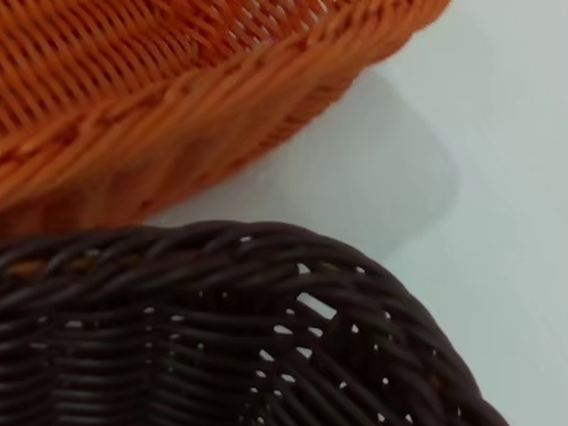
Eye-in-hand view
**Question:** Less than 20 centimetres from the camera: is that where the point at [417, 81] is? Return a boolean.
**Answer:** false

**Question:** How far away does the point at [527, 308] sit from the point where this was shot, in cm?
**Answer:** 31.8 centimetres

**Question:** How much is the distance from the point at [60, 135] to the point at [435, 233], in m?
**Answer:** 0.173 metres

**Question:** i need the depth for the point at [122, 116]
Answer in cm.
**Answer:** 20.2 centimetres

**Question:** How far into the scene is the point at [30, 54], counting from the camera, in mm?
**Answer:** 320 millimetres

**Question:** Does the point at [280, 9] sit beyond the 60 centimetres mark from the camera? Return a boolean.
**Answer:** false

